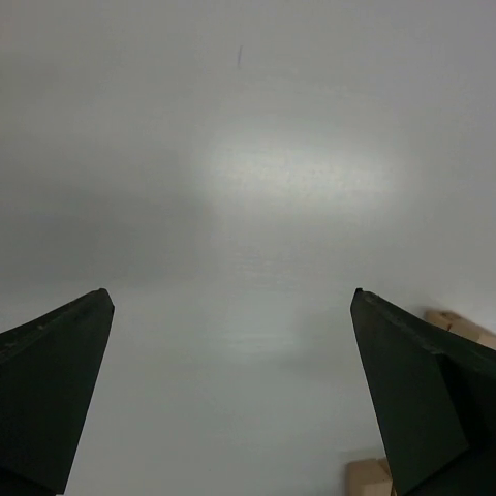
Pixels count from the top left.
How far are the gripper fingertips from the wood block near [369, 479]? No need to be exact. I'd put it at 0.33 m.
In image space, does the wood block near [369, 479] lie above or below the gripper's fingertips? In the photo, the wood block near [369, 479] is below the gripper's fingertips.
